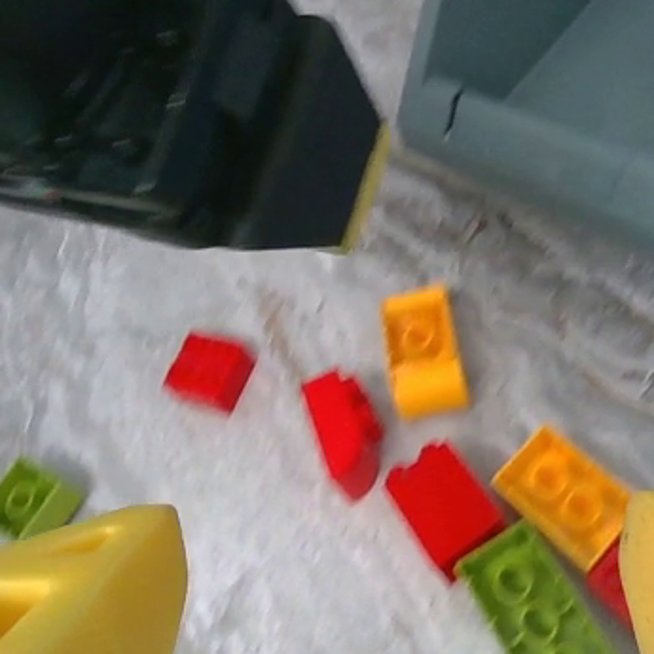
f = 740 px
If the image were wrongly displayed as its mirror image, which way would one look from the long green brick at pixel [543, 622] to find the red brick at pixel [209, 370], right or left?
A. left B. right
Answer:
B
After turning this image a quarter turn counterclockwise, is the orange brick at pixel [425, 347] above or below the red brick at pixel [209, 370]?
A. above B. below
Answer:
A
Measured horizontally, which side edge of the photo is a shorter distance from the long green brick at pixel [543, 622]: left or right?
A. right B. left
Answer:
A
